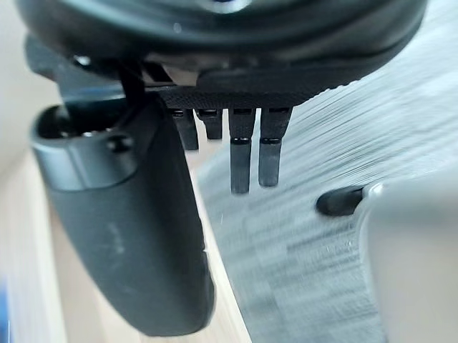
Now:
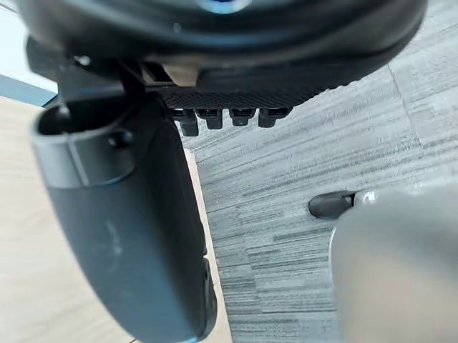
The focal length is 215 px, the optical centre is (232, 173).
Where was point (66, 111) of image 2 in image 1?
on the gripper
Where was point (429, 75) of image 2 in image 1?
[415, 65]
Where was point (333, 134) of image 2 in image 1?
[332, 133]
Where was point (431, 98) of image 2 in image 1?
[422, 87]
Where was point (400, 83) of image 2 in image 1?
[389, 76]
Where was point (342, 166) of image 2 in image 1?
[346, 162]
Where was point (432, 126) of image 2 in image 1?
[428, 113]
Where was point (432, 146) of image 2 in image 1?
[430, 132]
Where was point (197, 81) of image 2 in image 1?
on the gripper
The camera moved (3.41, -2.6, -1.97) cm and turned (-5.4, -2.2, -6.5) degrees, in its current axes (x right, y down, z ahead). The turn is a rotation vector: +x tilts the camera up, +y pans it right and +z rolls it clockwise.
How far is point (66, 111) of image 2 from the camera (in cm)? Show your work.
Match in image 1: it moves with the camera, so can't triangulate
Depth ~ 5.0 cm
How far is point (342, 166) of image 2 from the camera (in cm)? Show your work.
Match in image 1: (346, 162)
Lens distortion: small
Corrected for the turn = (346, 162) rotated by (5.4, 2.2, 6.5) degrees = (359, 155)
Disparity in x = 359 - 342 = 17 px
Pixels from centre = 359 - 232 = 127 px
Depth = (focal length * move right - pixels from centre * move ahead) / disparity = (215 * 3.41 - 127 * (-1.97)) / 17 = (733.15 - (-250.19)) / 17 = 983.34 / 17 = 57.8 cm
